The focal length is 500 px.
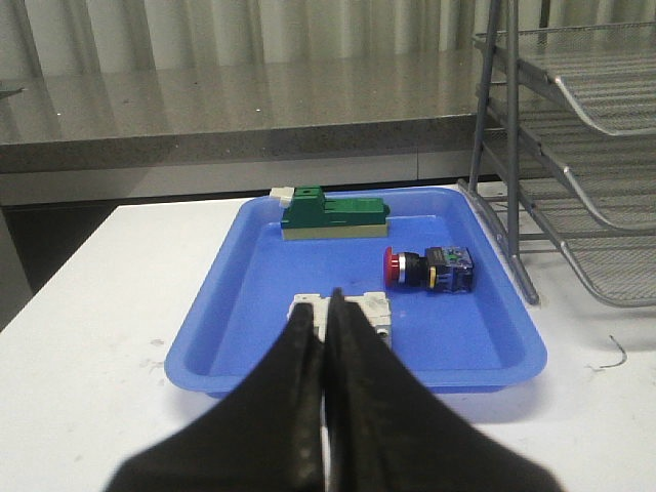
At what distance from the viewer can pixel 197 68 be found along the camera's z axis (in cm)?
120.5

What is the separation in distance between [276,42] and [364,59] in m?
0.216

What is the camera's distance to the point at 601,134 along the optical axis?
0.350 meters

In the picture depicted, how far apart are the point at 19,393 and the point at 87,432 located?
79 millimetres

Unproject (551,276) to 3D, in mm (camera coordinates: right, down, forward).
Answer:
(207, 49, 469)

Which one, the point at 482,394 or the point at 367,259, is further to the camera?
the point at 367,259

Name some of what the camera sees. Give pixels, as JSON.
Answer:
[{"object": "small white block", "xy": [370, 306]}]

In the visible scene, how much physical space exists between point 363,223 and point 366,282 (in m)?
0.095

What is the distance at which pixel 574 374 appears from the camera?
353 millimetres

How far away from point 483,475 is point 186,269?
499mm

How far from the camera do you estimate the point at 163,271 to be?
52.8 cm

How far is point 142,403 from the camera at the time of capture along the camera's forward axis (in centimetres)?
35.8

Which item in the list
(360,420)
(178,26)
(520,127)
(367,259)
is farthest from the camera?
(178,26)

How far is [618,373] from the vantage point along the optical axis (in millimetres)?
351

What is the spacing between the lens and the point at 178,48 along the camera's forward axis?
1.207 m

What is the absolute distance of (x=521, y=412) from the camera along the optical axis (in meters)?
0.327

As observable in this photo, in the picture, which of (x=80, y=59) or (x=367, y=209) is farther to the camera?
(x=80, y=59)

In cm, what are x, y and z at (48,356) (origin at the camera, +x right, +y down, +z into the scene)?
(-22.8, 10.8, 41.2)
